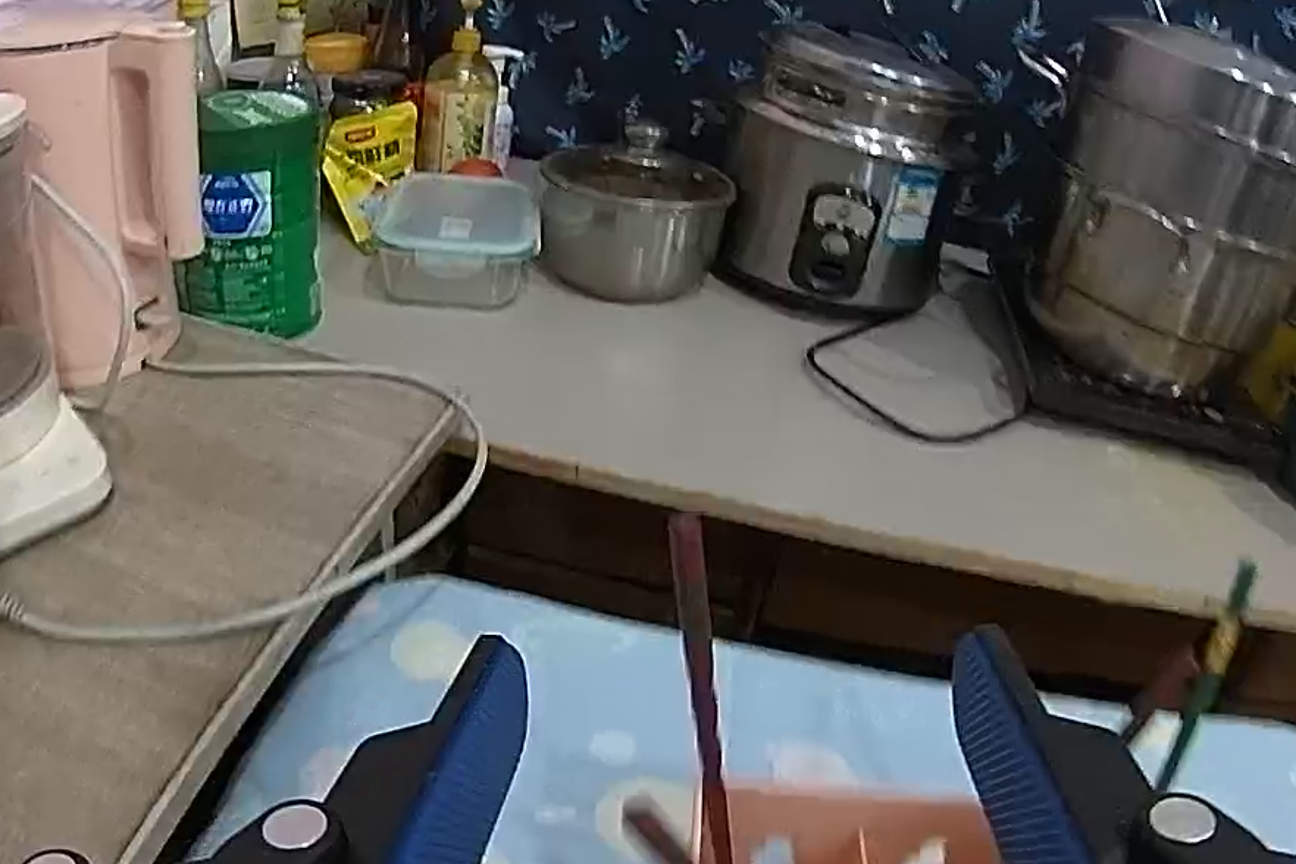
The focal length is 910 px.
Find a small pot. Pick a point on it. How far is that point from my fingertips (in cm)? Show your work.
Where the fingertips would meet: pixel (732, 643), depth ≈ 13.1 cm
Small pot: pixel (638, 221), depth ≈ 79.5 cm
Forward = object depth - fingertip depth = 79.5 - 13.1 = 66.4 cm
Right of the fingertips ≈ -8.5 cm
Down from the fingertips ≈ -20.2 cm
Total distance = √(forward² + right² + down²) = √(66.4² + (-8.5)² + (-20.2)²) = 69.9 cm
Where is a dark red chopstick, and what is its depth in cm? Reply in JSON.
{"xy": [704, 706], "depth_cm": 26.1}
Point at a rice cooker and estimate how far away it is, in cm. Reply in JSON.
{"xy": [851, 191], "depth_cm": 81.0}
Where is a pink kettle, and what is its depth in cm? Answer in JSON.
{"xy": [102, 191], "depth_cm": 46.0}
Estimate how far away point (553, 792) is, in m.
0.418
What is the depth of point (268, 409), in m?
0.540
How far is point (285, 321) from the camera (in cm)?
65.2
